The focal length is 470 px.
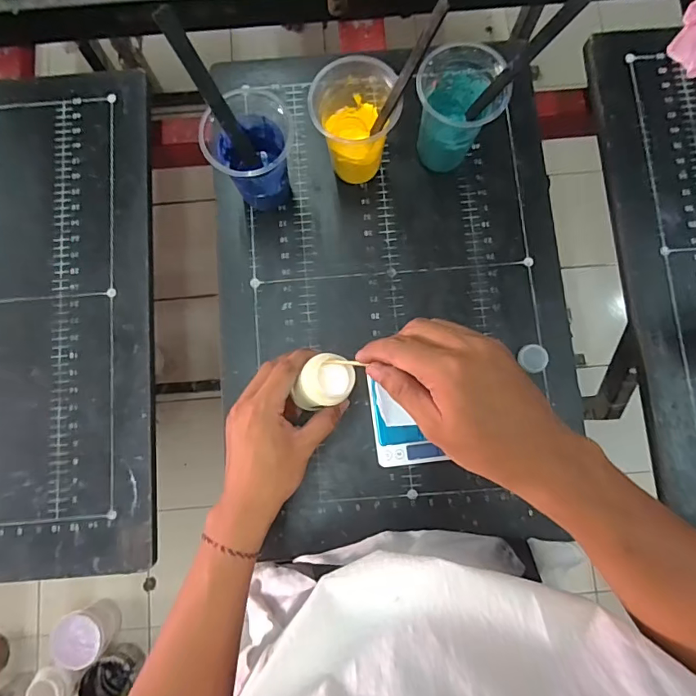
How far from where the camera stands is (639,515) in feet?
0.919

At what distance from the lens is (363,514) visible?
0.508m

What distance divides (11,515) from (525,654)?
0.521 meters

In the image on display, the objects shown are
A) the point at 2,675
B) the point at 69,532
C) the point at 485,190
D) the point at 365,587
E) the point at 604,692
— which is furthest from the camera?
the point at 2,675

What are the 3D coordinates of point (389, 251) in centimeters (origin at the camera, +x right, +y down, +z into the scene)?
(4.8, -11.3, 55.0)

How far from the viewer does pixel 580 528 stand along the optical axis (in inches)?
11.09

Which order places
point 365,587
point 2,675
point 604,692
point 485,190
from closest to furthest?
point 604,692 < point 365,587 < point 485,190 < point 2,675

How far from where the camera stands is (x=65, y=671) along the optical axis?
1093 millimetres

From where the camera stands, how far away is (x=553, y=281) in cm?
54.4

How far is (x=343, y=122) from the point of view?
0.521 m

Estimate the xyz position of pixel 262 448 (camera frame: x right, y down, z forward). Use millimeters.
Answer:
(-69, 81, 379)

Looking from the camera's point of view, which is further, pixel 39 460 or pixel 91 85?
pixel 91 85

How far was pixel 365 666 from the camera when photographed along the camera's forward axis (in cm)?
29.2

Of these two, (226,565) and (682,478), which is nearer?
(226,565)

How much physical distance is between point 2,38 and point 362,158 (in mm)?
505

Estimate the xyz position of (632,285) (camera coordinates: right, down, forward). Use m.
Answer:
(0.329, -0.072, 0.553)

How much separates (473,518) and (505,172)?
39.9 cm

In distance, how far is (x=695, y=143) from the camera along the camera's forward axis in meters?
0.574

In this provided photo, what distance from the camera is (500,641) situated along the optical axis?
0.301 meters

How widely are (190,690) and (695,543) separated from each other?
1.127 feet

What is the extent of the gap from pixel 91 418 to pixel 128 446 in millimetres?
54

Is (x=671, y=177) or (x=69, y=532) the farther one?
(x=671, y=177)

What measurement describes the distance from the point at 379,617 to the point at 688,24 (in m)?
0.754
